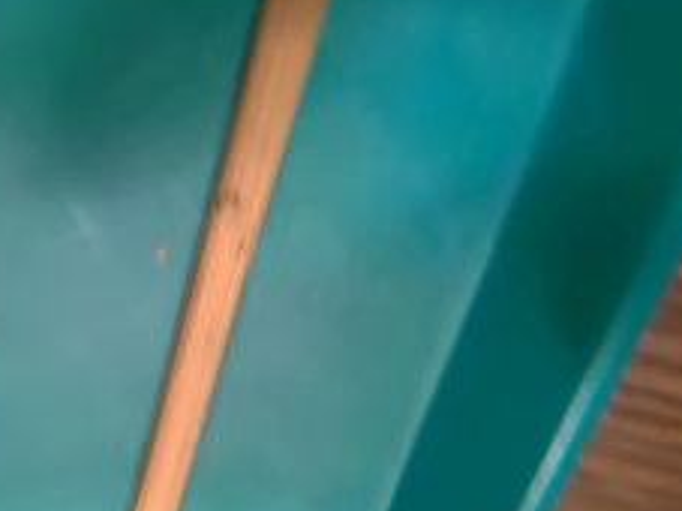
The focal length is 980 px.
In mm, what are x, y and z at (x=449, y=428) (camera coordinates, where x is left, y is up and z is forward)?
(-14, -23, 136)

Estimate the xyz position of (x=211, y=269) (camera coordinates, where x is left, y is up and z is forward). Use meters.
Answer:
(0.017, -0.002, 0.124)

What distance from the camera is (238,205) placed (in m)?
0.120

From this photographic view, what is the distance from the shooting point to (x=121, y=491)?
143 mm

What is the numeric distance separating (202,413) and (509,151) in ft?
0.179

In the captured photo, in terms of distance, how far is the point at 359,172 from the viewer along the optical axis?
0.119 meters

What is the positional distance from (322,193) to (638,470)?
0.214 ft

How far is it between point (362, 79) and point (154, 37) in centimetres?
2.4

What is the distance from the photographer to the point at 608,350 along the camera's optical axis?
0.116m

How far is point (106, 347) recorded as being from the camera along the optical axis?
13.0 centimetres

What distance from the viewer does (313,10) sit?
0.109 meters

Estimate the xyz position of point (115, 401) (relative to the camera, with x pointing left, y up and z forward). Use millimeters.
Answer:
(32, -20, 135)

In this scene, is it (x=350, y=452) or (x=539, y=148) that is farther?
(x=350, y=452)

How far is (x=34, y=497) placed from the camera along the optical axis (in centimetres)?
14.3

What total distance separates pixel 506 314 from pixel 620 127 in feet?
0.091

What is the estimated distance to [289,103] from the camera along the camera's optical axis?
0.374 feet

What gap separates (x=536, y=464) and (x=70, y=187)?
2.61 inches

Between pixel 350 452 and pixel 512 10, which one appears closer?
pixel 512 10

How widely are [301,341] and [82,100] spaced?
43 millimetres

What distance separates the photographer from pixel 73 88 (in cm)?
11.2
